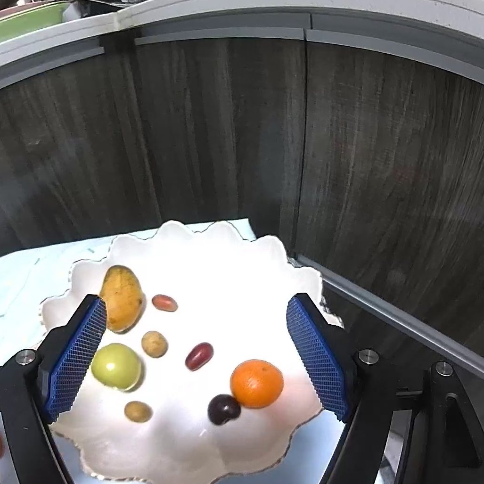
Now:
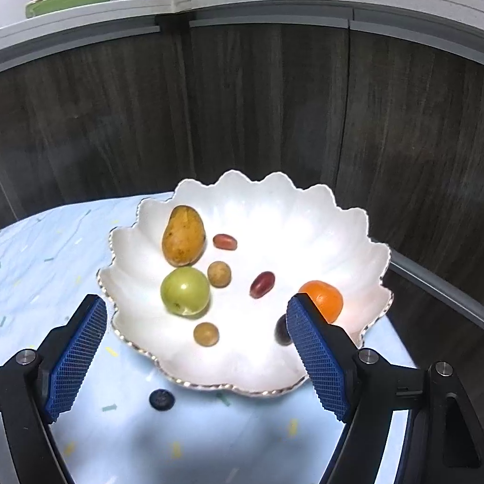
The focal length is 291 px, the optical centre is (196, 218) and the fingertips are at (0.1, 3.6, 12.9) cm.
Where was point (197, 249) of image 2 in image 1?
[132, 316]
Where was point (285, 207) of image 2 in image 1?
[230, 262]
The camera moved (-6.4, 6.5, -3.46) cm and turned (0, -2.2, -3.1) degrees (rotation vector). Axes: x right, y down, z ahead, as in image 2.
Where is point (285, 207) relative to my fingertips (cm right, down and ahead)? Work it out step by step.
In image 1: (230, 262)
Lens distortion: small
Without the rotation = (230, 262) rotated by (0, 2.2, 3.1) degrees = (239, 264)
Shift in y = 264 - 207 = 57 px
Pixels from centre = 264 - 218 = 46 px
Depth = (focal length * move down - pixels from centre * move ahead) / shift = (291 * 6.5 - 46 * (-3.46)) / 57 = (1891.5 - (-159.16)) / 57 = 2050.66 / 57 = 36.0 cm
Right of the camera ≈ 11.5 cm
Down from the camera ≈ -1.4 cm
Offset = (right, down, depth) - fingertips = (11.5, -1.4, 36.0) - (0.1, 3.6, 12.9) = (11.4, -5.0, 23.1) cm
Between the fingers? no
